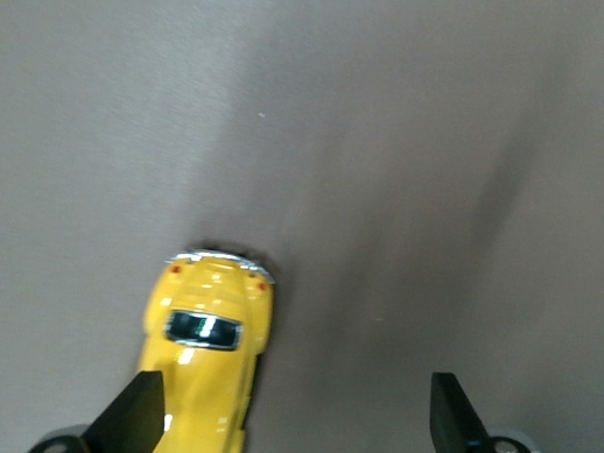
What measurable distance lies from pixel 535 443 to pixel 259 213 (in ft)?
0.55

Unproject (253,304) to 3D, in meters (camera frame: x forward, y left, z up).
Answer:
(0.171, 0.018, -0.029)

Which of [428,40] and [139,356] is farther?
[139,356]

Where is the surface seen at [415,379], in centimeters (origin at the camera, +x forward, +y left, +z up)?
(20.0, -5.1, -6.8)

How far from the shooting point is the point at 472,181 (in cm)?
18.4

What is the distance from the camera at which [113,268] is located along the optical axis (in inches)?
7.36

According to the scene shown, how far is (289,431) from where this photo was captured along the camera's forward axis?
203 millimetres

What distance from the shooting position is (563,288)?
7.64 inches

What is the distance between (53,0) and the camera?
16.7cm

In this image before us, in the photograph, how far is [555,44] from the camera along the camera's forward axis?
0.17 meters

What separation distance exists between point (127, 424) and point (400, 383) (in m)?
0.12

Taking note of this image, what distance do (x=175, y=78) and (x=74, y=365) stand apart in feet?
0.41

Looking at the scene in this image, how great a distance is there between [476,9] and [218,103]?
10.8 cm

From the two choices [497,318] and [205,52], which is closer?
[205,52]

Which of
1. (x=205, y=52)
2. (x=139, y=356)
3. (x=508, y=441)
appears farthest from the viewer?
(x=139, y=356)

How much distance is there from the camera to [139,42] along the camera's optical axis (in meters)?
0.17

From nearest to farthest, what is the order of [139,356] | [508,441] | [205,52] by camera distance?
[508,441]
[205,52]
[139,356]

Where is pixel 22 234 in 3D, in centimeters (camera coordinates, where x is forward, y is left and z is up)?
(18.3, 11.0, -0.3)

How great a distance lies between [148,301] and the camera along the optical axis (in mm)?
190

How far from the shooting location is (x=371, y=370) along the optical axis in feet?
0.65

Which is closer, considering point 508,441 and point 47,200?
point 508,441

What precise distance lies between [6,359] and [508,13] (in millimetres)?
247
